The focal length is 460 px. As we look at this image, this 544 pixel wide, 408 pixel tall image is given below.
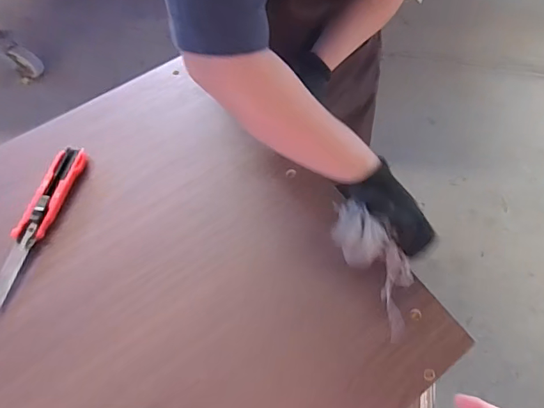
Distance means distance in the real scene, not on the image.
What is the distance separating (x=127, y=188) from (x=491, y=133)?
4.121ft

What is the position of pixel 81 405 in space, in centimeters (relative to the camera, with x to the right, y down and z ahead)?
(-18.3, 20.0, 52.1)

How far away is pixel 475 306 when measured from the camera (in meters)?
1.216

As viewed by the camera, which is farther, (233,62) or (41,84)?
(41,84)

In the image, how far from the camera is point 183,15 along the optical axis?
435 millimetres

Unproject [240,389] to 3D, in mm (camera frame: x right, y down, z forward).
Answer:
(-29, 193, 508)

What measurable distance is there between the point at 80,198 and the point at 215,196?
0.545 feet

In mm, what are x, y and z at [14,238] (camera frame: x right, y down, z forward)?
(-289, 38, 611)

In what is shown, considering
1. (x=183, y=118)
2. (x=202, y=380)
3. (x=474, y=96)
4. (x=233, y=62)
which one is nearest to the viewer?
(x=233, y=62)

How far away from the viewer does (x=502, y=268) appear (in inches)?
49.16

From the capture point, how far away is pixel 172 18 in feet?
1.464

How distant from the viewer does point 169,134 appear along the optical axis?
67.0cm

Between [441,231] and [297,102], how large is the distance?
0.985 m

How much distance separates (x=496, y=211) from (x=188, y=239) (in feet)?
3.575

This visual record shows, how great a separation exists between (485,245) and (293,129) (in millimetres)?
1002

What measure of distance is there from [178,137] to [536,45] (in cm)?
154.8

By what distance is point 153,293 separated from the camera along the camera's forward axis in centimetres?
56.1

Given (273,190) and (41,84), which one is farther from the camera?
(41,84)

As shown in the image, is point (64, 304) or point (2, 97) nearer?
point (64, 304)

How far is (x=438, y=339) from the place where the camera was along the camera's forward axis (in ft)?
1.568

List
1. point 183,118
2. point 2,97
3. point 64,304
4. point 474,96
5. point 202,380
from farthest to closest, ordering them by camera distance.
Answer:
point 2,97 → point 474,96 → point 183,118 → point 64,304 → point 202,380

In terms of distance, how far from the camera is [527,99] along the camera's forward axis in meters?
1.542

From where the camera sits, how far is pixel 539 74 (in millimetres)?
1535
